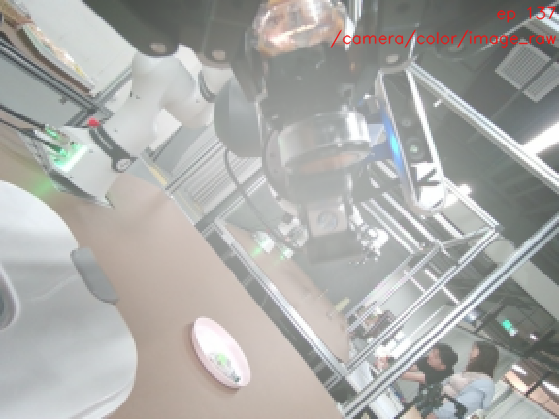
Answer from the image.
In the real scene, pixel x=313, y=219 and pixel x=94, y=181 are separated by seventy-nine centimetres, point to point.
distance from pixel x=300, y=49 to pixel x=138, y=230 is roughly ninety-two centimetres
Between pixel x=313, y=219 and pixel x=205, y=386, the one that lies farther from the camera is pixel x=205, y=386.
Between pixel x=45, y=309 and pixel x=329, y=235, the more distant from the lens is pixel x=45, y=309.
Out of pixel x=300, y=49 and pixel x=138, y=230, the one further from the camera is pixel x=138, y=230.
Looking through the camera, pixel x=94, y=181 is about eighty-two centimetres away.
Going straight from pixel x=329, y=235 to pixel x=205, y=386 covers fifty-nine centimetres.
